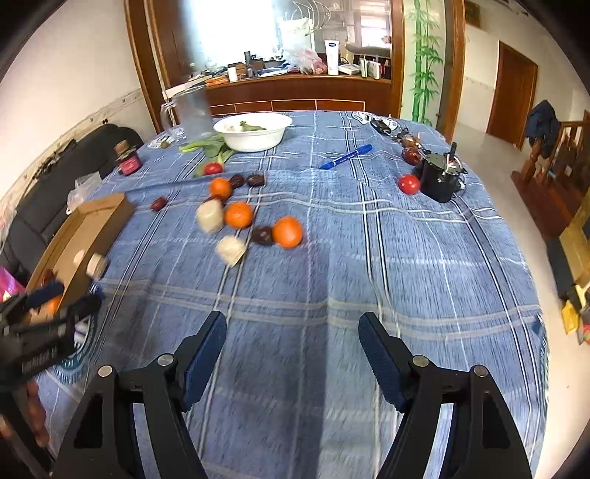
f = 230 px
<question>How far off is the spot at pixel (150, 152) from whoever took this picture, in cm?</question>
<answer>It's 51.5 centimetres away.</answer>
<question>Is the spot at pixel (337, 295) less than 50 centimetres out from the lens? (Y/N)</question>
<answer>Y</answer>
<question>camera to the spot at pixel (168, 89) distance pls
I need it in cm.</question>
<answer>Looks like 88.7 centimetres.</answer>
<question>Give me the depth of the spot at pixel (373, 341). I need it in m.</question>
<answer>Estimated at 0.090 metres.</answer>
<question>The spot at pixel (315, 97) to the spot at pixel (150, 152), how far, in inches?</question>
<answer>The distance is about 26.6 inches.</answer>
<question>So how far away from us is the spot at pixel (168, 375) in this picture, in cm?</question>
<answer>6.3 centimetres, roughly.</answer>
